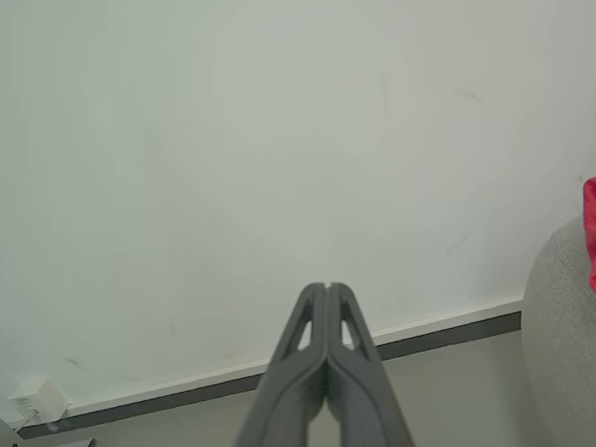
<question>depth check: pixel (442, 24) beyond pixel (93, 427)? (yes/no)</question>
<answer>No</answer>
<question>depth check: pixel (354, 47) beyond pixel (160, 162)? (yes/no)</question>
<answer>No</answer>
<question>How far off is pixel (303, 35) from whoever took this picture? No need to be exact. Tell me briefly.</question>
<answer>About 573 millimeters from the camera.</answer>
<question>How far does pixel (377, 183) sit from pixel (326, 46)? No need to be exact. Tell me briefly.</question>
<answer>Close to 200 millimeters.</answer>
<question>If you measured straight from pixel (303, 35) to pixel (160, 162) with a ruler, what would you get? No need to be exact. Tell me briefly.</question>
<answer>Roughly 288 millimeters in a straight line.</answer>
<question>Checking: how far is pixel (377, 183) from my camera right now? No need to be exact. Tell me briefly.</question>
<answer>Close to 638 millimeters.</answer>
<question>Camera distance of pixel (326, 46)? No need to be exact. Tell me briefly.</question>
<answer>That's 573 millimeters.</answer>
<question>Checking: how far is pixel (93, 427) from pixel (354, 47)? No need to be exact. Tell me briefly.</question>
<answer>About 988 millimeters apart.</answer>
